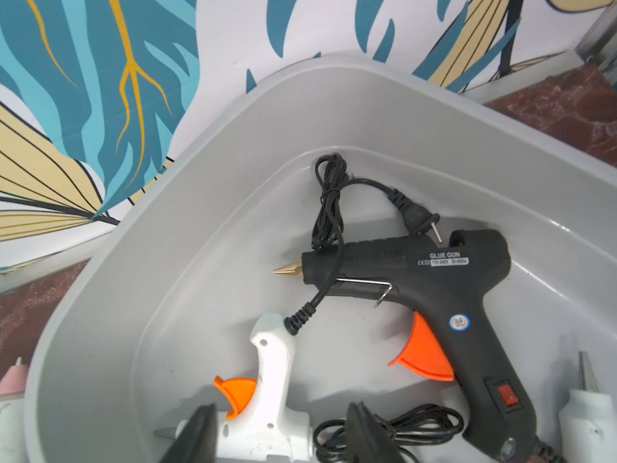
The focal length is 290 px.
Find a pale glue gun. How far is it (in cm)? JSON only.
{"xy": [262, 429], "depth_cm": 20.4}
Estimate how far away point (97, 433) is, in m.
0.197
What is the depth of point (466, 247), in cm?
20.9
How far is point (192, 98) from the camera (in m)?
0.225
